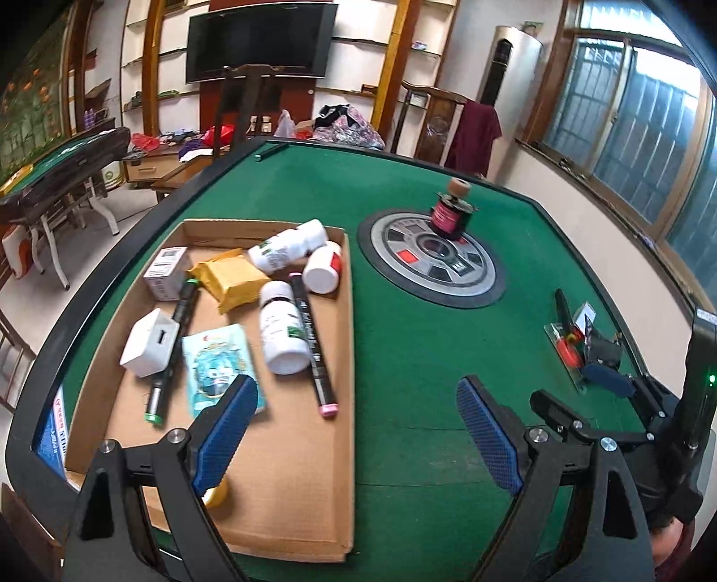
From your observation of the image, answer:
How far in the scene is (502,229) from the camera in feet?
1.580

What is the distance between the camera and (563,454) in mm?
55

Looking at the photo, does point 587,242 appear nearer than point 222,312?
No

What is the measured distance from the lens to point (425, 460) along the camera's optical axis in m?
0.179

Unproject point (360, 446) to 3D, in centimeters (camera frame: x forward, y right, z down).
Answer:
(18.0, 0.2, 10.5)

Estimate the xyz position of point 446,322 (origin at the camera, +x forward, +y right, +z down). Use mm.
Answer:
(281, 94, 22)

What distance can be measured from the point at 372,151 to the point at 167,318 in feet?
2.105

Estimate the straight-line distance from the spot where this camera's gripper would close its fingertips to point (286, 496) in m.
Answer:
0.102

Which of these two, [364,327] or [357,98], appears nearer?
[364,327]

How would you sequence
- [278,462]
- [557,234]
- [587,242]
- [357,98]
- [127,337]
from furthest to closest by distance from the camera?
[357,98] > [587,242] > [557,234] > [127,337] > [278,462]

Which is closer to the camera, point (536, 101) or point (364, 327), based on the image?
point (364, 327)

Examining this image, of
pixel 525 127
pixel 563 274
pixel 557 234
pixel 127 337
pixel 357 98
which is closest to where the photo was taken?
pixel 127 337

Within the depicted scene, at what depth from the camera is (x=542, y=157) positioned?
1358mm

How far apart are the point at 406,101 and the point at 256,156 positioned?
967 mm

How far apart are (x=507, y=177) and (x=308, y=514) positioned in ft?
7.581

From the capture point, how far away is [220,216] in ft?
1.139

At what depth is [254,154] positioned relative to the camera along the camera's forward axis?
1.769ft

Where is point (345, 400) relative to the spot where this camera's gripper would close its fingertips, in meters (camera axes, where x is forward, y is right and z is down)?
(0.044, -0.008, 0.031)

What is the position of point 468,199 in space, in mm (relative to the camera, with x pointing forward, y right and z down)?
(553, 248, -229)

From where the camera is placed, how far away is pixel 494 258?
1.290 ft

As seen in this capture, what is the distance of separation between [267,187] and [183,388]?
36.2cm

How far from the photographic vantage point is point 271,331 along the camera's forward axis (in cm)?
19.1

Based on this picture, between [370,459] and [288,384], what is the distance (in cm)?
8.3

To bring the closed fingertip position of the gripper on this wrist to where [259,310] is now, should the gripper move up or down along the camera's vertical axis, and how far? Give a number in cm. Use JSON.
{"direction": "up", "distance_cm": 2.7}

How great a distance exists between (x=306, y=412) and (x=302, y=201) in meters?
0.326

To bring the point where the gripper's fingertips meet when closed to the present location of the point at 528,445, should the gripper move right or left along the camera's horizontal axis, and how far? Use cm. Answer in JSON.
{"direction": "right", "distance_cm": 5.2}

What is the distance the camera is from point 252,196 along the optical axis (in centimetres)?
39.5
